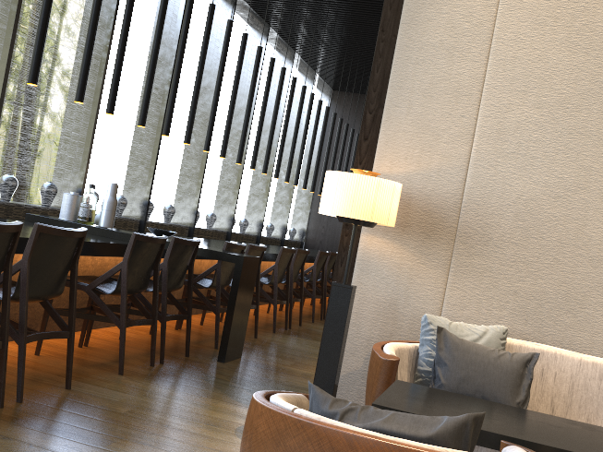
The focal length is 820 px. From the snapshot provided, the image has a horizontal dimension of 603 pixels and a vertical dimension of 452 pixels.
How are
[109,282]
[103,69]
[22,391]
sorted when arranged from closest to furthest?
1. [22,391]
2. [109,282]
3. [103,69]

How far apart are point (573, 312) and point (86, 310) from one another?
9.52ft

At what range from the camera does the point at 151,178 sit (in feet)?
30.6

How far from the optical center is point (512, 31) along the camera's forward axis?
4.12 m

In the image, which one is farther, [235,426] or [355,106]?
[355,106]

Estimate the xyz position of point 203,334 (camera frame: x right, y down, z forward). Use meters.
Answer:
(-0.82, 0.91, 6.87)

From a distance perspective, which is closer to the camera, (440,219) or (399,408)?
(399,408)

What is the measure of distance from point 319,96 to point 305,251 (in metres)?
8.71

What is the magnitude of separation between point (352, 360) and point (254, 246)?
275cm

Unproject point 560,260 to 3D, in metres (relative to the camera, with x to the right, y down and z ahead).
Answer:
(1.26, 0.17, 4.01)

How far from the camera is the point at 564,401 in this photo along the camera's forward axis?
3.75m

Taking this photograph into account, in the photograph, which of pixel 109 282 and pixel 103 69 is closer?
pixel 109 282

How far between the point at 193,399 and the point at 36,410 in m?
1.00

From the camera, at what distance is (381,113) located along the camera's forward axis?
4267mm

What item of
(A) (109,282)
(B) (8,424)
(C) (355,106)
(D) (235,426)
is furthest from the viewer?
(C) (355,106)

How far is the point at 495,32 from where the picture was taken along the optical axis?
163 inches

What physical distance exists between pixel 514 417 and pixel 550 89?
6.23ft

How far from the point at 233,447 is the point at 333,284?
0.89 m

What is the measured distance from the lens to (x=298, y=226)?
16625 mm

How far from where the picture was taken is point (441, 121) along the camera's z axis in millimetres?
4183

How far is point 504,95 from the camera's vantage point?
4111 millimetres

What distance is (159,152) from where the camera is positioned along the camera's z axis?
9.53m

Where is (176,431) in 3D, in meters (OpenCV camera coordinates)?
(-0.57, 0.94, 3.75)
